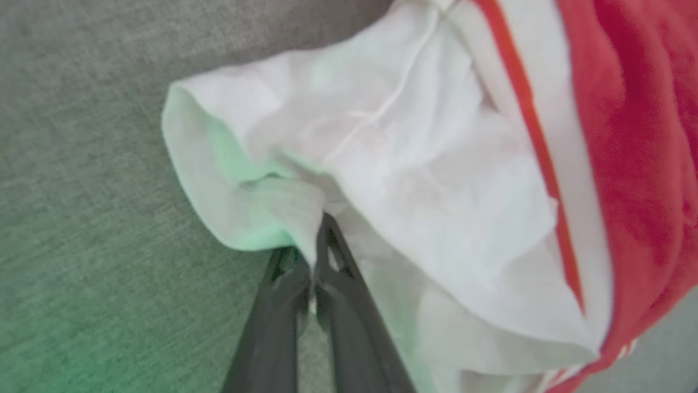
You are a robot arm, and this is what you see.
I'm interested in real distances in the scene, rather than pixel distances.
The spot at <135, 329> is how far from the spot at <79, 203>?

3.6 centimeters

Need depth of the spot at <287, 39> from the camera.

10.2 centimeters

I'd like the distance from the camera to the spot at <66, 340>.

8.8 centimeters

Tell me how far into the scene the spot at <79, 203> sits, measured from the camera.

8.6 centimeters

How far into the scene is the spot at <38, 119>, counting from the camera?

8.1 centimeters

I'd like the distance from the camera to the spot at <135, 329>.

9.4 centimeters

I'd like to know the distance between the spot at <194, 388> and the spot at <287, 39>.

10.2 centimeters

